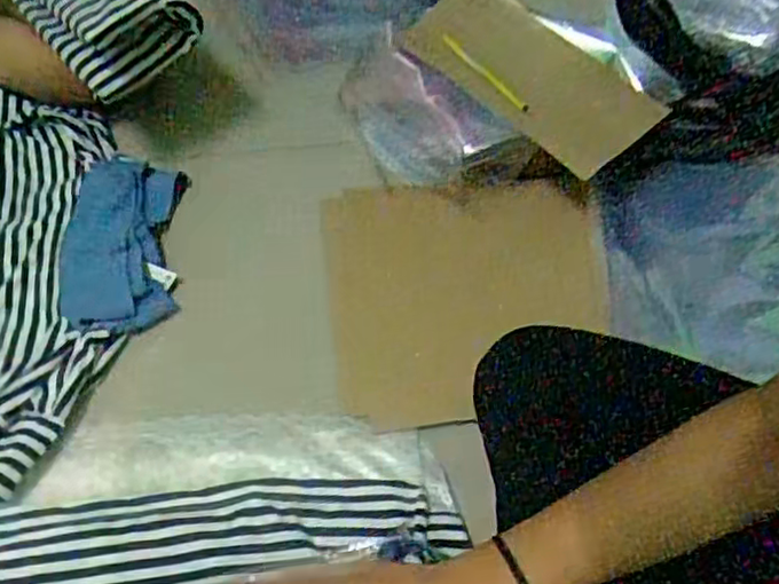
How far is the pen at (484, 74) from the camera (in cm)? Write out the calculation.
Edges: (442, 36), (527, 111)
True span parallel to the image plane ≈ 10.8 cm
Span in pixels = √((527 − 442)² + (111 − 36)²) = 113 px
Focal length ≈ 760 px
Depth = focal length × true span ÷ span in pixels = 760 × 10.8 ÷ 113 = 72.6 cm
